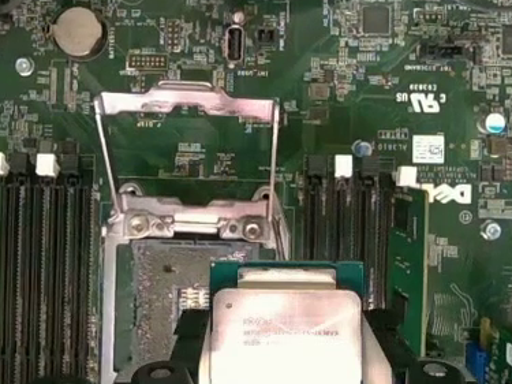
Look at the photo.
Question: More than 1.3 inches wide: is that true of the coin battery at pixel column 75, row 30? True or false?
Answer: false

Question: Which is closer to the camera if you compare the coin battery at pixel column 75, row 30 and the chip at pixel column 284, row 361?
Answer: the chip

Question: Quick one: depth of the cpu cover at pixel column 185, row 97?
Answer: 9 inches

